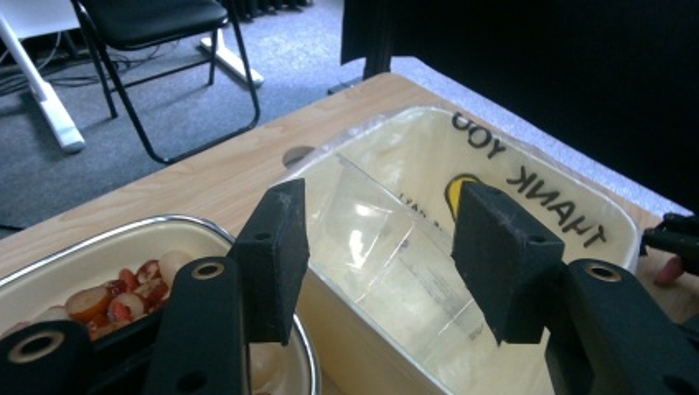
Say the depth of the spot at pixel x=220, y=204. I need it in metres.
0.365 metres.
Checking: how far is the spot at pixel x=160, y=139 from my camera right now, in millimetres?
1293 millimetres.
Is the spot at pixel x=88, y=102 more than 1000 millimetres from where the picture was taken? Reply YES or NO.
YES.
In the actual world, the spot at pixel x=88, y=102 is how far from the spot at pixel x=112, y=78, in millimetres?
533 millimetres.
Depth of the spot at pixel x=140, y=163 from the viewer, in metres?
1.201 metres.
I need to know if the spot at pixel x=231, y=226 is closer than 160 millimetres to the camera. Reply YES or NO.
NO.
